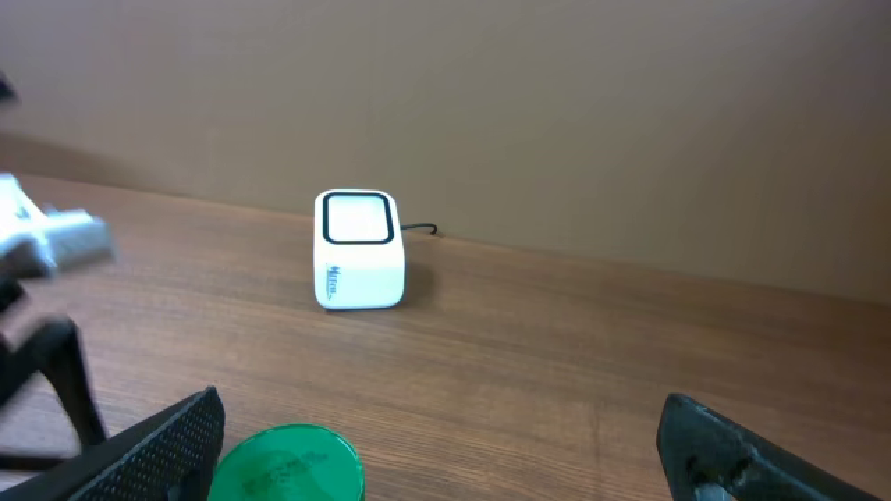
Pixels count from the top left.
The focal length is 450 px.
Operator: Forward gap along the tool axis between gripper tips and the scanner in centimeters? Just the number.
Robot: 33.3
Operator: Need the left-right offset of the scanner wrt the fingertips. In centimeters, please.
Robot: 8.2 to the left
